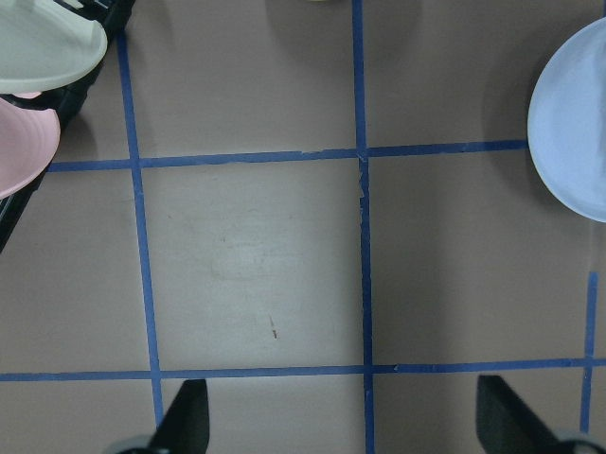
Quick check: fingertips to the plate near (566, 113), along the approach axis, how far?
0.297 m.
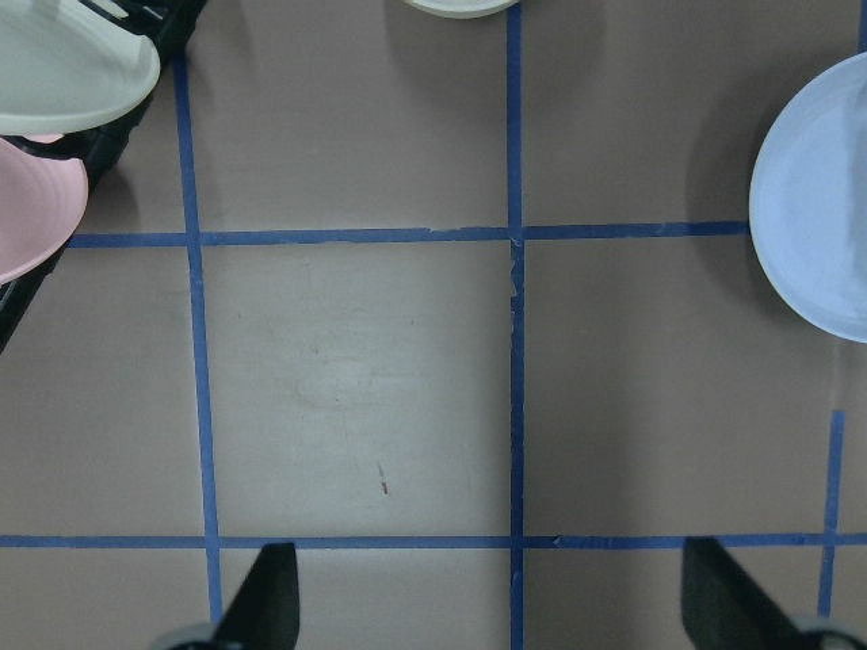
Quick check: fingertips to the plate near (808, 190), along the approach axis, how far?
0.319 m.
